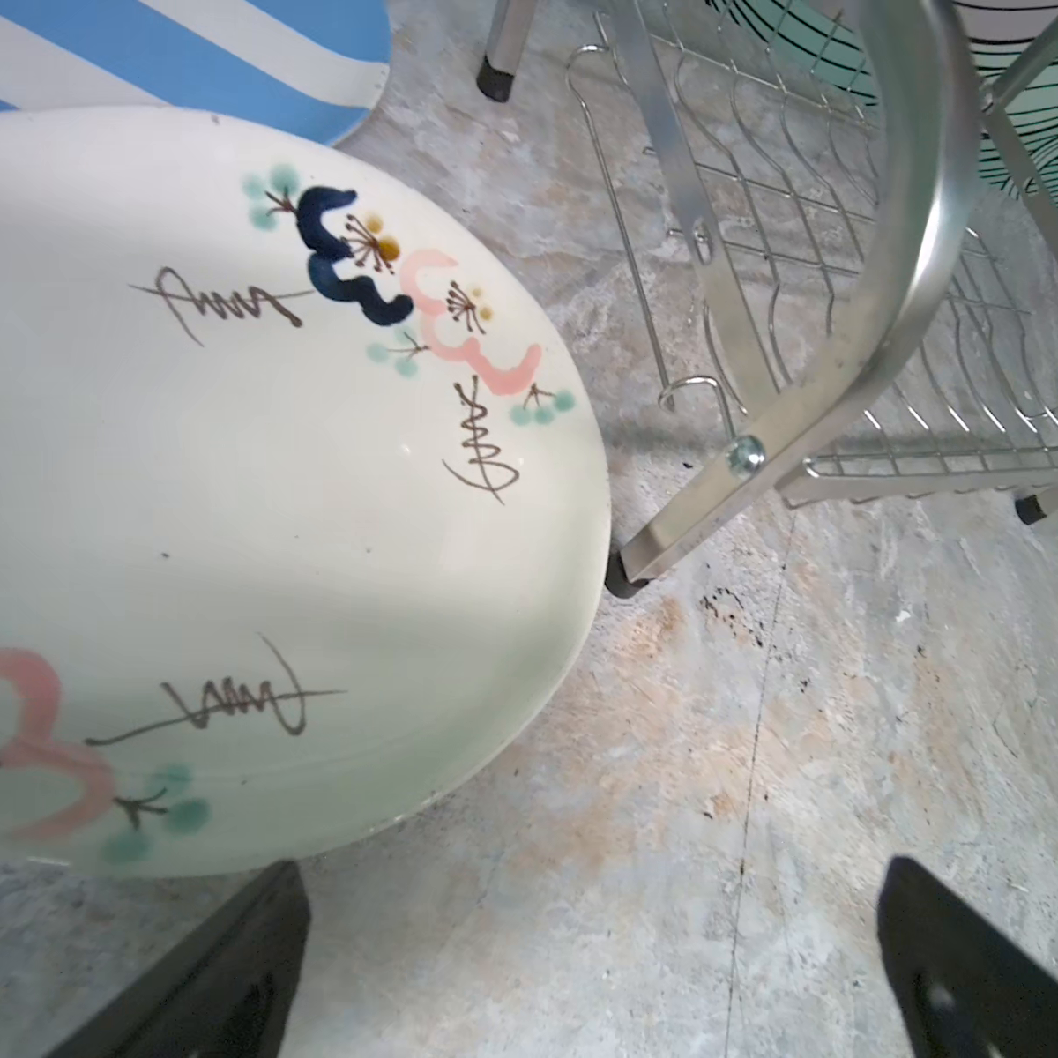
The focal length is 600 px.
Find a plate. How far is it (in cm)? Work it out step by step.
Location: (184, 512)
Edge pixels: (183, 110), (183, 874)
Size in pixels = 874 − 110 = 764 px
Actual size ≈ 19.2 cm
Distance from the camera = focal length × actual size / size in pixels = 600 × 19.2 / 764 = 15.1 cm
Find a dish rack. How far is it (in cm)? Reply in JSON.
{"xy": [801, 141], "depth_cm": 41.5}
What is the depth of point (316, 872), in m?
0.146
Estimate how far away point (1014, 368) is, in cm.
44.9
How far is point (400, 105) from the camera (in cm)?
24.8
